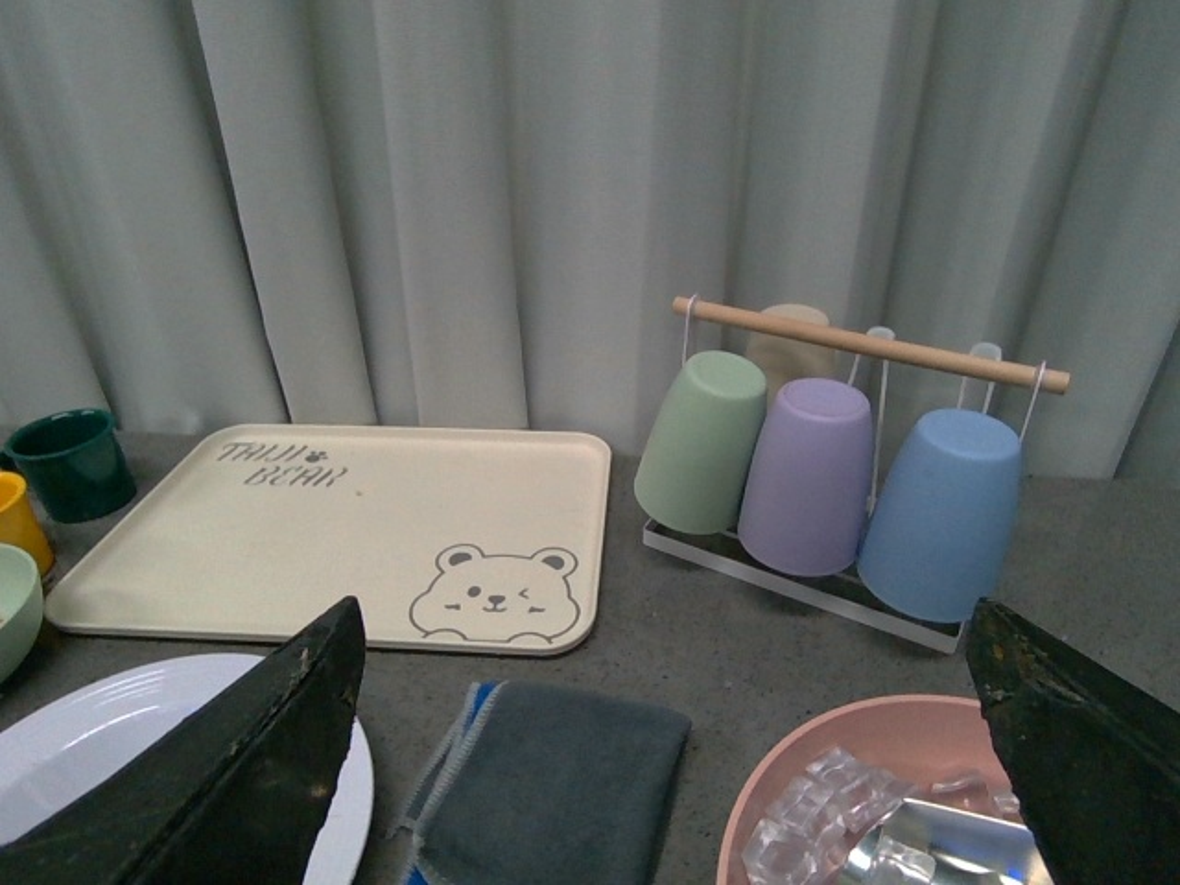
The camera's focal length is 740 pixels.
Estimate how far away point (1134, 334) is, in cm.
58.4
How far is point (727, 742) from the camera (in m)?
0.41
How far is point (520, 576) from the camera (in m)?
0.53
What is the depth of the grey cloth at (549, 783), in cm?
38.0
